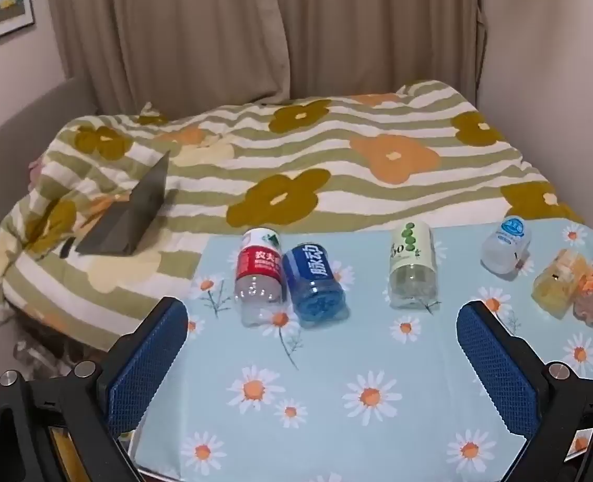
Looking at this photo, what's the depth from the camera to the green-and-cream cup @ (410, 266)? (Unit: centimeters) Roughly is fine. Maybe 37 cm.
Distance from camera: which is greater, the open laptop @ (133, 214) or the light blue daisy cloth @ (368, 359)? I think the open laptop.
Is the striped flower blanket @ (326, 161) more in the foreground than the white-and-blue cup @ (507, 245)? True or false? False
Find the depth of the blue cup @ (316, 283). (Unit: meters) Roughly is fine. I'd say 0.38 m.
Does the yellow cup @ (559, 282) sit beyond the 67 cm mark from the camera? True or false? False
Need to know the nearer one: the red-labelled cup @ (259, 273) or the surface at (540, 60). Going with the red-labelled cup @ (259, 273).
